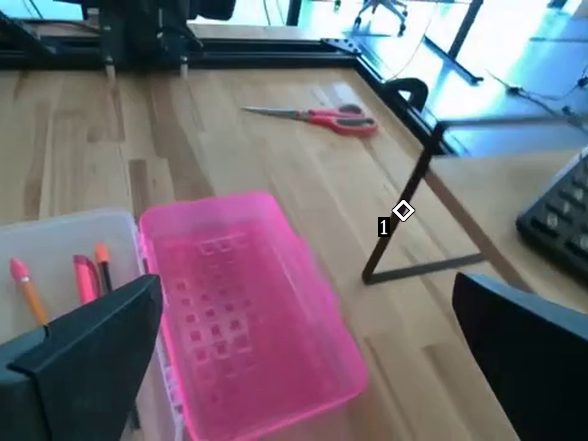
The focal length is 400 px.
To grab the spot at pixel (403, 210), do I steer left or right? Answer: right
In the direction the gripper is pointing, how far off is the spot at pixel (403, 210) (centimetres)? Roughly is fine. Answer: 20
